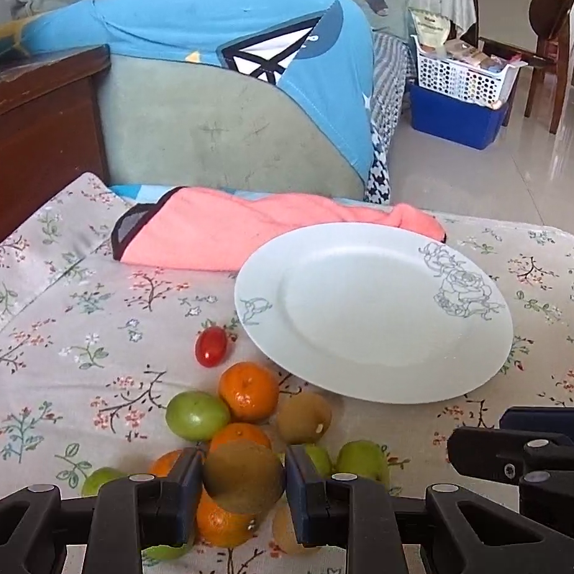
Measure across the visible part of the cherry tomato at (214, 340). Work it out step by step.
True size ≈ 2.9 cm
Opposite edges: (202, 366), (222, 326)
Size in the image = sqrt((222 - 202)^2 + (366 - 326)^2) = 45 px
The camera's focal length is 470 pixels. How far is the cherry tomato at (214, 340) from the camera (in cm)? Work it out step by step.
Distance = focal length * true size / size in the image = 470 * 2.9 / 45 = 30.3 cm
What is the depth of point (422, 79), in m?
1.486
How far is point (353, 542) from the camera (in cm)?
7.6
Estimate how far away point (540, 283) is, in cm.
36.0
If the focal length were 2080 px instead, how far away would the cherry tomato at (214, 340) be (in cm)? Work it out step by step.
Distance = focal length * true size / size in the image = 2080 * 2.9 / 45 = 134.0 cm
